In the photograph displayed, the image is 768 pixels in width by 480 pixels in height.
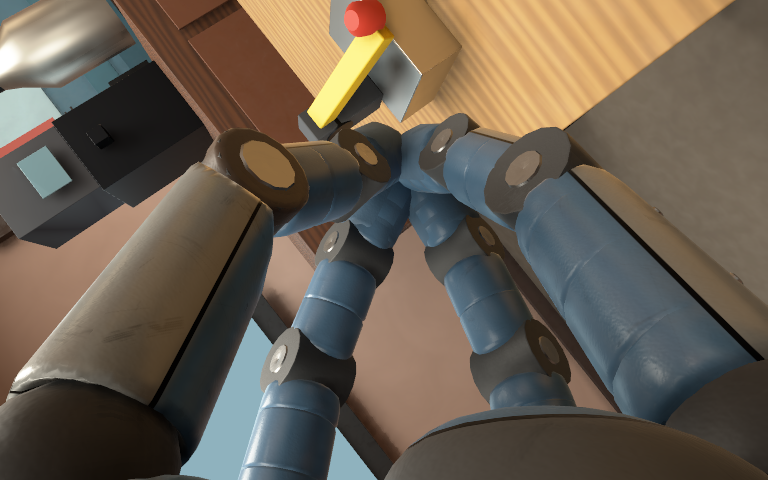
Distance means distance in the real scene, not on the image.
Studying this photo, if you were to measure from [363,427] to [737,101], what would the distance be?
6.536 feet

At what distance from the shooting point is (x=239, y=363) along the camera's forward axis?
2316 mm

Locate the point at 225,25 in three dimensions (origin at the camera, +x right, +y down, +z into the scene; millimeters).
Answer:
(-454, -615, 1381)

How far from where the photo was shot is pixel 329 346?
14.4 centimetres

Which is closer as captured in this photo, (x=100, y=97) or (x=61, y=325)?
(x=61, y=325)

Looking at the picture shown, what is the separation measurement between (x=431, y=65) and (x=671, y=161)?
122.6cm

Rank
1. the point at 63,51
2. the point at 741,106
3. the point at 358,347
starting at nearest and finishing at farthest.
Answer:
the point at 741,106
the point at 63,51
the point at 358,347

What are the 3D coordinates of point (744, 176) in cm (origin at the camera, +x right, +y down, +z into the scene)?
(91.2, -16.1, 121.9)

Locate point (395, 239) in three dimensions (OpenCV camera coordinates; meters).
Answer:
(0.004, 0.000, 0.166)

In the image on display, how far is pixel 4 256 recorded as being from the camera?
2.359 m

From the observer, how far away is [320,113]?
1.618 ft

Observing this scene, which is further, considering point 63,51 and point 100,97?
point 63,51

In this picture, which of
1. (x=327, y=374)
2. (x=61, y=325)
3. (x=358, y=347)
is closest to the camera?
(x=61, y=325)

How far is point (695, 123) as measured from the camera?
1.236 meters

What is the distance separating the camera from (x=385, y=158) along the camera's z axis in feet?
0.467

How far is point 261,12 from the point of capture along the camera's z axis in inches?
33.69

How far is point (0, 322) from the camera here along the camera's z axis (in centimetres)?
231.2

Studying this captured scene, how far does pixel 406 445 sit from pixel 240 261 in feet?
8.642

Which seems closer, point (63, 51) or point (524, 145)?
point (524, 145)

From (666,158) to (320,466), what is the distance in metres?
1.532

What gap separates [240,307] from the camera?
7.6cm

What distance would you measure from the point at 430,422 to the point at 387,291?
71.8 centimetres

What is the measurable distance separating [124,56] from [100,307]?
2.915m
